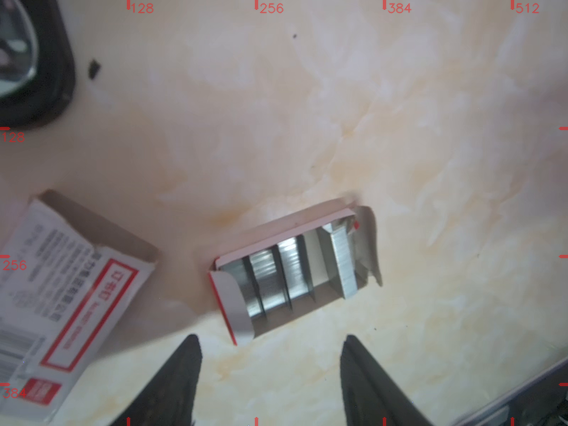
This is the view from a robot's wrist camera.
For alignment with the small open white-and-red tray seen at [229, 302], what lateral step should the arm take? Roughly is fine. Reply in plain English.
17 millimetres left, approximately.
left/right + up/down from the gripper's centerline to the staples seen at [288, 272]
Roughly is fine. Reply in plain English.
Approximately 10 millimetres right and 11 millimetres up.
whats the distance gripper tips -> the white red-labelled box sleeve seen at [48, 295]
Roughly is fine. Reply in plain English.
I'd put it at 76 millimetres.
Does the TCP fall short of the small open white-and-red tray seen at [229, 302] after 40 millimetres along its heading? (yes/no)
No.
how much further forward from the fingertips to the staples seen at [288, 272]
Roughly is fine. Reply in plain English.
29 millimetres or so.
